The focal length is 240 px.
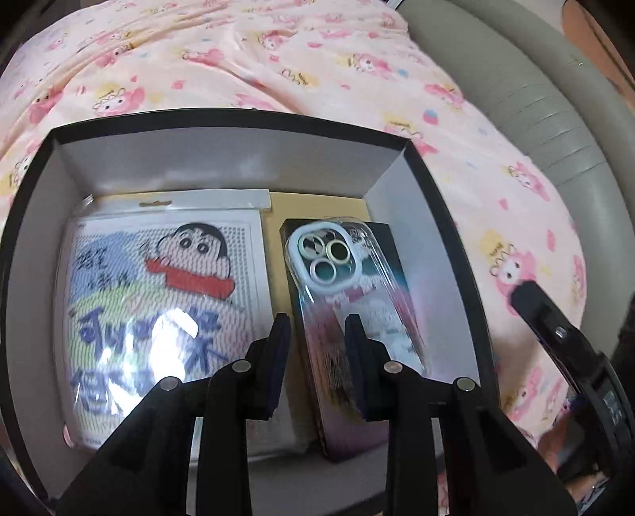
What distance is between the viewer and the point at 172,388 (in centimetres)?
6.6

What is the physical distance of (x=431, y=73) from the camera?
37.8 cm

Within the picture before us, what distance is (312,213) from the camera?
188 millimetres

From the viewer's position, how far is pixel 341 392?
0.404 ft

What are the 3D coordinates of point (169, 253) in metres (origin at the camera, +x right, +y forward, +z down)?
(-0.090, 0.131, -0.005)

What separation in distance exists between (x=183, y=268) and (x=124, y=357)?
0.220 feet

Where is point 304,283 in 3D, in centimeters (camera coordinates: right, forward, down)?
(-0.7, 14.3, 1.3)

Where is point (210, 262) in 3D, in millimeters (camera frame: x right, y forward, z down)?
(-64, 140, 0)

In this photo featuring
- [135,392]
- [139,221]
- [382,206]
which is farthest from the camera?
[382,206]

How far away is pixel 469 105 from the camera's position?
0.364m

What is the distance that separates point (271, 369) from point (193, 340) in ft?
0.211

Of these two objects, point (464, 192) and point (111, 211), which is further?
point (464, 192)

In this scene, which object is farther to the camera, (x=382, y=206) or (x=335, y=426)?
(x=382, y=206)

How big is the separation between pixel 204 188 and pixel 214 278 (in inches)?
2.84

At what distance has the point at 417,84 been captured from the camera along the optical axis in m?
0.337

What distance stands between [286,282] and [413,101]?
36.4cm

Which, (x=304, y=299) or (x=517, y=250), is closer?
(x=304, y=299)

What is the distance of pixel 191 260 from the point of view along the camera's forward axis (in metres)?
0.135

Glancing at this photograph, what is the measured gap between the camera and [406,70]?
0.350 metres

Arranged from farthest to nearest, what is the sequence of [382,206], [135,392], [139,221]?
[382,206]
[139,221]
[135,392]

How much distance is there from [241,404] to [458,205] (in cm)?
28.3

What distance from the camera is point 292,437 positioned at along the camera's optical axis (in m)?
0.117

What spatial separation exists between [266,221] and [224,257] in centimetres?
4.1
